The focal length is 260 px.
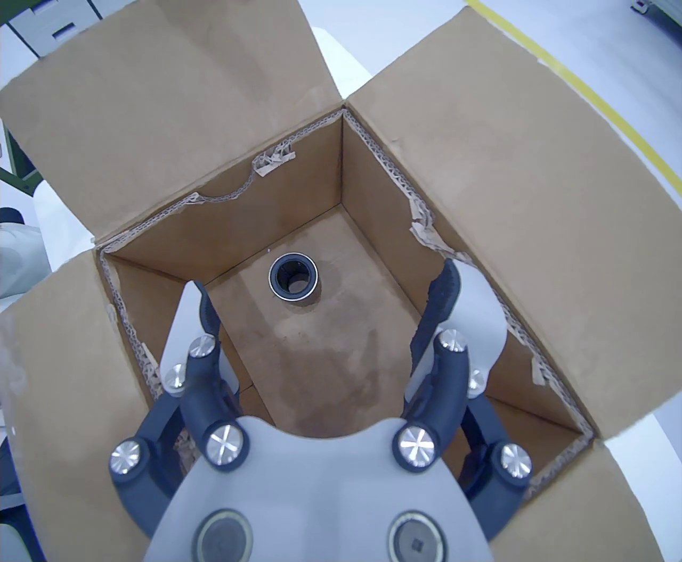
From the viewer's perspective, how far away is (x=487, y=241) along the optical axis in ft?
0.538

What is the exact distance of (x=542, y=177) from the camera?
0.155 meters

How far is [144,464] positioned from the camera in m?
0.063

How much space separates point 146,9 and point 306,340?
0.317 m

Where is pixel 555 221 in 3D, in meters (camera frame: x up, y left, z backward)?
(0.031, -0.144, -0.152)

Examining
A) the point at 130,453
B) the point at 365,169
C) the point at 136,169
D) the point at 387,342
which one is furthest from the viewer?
the point at 387,342

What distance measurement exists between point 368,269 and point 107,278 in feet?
0.843

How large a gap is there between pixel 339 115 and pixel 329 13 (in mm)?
524

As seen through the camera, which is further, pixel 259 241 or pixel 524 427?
pixel 259 241

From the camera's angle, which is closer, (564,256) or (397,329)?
(564,256)

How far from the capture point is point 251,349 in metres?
0.311

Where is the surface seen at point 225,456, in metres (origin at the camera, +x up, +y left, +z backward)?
(-0.039, 0.022, -0.051)

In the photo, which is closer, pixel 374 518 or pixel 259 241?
pixel 374 518

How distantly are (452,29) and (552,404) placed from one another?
11.10 inches

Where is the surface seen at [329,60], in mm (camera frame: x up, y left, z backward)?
(355, 0, -415)

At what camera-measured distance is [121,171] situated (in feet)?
0.585

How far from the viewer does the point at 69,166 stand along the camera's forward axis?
0.168 meters

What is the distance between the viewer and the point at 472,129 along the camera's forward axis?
0.560ft

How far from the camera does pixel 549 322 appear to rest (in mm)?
150

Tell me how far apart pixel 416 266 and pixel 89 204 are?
0.271 metres

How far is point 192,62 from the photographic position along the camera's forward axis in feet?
0.553

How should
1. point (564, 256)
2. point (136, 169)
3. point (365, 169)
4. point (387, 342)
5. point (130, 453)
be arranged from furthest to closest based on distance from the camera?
point (387, 342)
point (365, 169)
point (136, 169)
point (564, 256)
point (130, 453)
